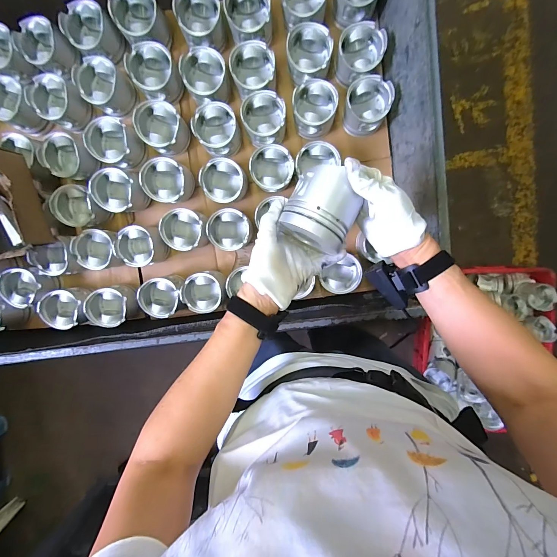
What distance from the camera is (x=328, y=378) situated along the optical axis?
36.7cm

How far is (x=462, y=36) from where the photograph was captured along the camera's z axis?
3.711 feet

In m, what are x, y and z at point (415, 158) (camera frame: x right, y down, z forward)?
(0.272, -0.238, 0.597)

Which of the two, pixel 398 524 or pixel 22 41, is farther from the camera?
pixel 22 41

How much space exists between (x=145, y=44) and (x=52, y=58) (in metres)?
0.21

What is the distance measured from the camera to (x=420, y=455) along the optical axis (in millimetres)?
208

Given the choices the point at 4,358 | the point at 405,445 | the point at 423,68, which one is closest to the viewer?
the point at 405,445

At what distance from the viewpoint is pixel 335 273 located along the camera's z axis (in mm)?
707

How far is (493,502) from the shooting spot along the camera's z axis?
0.553 feet

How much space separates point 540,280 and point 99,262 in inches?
55.02

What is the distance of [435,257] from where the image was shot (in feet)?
1.20

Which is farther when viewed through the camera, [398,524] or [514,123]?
[514,123]

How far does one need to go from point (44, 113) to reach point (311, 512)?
0.88 meters

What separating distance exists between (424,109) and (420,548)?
2.019ft

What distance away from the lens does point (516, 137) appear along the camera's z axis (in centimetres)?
113.6

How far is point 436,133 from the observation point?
52.4cm

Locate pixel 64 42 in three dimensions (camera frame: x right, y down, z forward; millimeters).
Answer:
(-454, -501, 636)

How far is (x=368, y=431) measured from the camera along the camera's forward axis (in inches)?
9.54

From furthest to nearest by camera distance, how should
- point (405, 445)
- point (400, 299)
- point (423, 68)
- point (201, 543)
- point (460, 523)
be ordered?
point (423, 68), point (400, 299), point (405, 445), point (201, 543), point (460, 523)

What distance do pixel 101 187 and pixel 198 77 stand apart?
327mm

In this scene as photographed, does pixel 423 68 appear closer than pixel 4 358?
Yes

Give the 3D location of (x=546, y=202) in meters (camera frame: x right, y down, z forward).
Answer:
(1.322, -0.374, 1.480)

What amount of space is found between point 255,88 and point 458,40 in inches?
39.43
